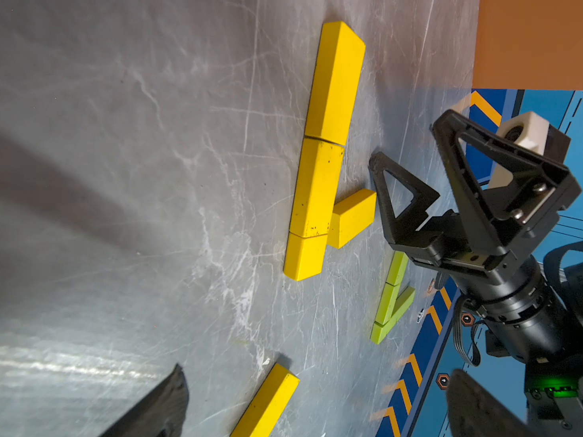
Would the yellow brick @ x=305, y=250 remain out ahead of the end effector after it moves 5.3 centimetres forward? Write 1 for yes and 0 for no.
1
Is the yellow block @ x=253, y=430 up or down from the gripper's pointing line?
down
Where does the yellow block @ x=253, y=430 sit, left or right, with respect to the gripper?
left
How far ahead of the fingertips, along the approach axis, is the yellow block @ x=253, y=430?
0.055 metres
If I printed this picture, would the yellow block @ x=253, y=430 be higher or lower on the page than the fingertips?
lower
